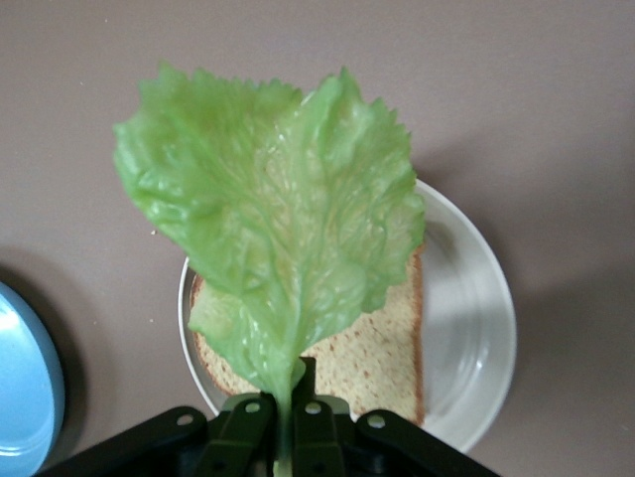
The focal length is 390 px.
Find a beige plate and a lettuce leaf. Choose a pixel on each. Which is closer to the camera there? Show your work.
Beige plate: at (476, 329), depth: about 21.1 cm
Lettuce leaf: at (269, 229), depth: about 13.0 cm
Compare the depths: 13.0 < 21.1
Closer: lettuce leaf
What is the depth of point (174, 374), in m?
0.287
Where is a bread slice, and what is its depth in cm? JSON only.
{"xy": [377, 363], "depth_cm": 21.9}
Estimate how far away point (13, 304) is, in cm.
29.2
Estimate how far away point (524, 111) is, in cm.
20.2
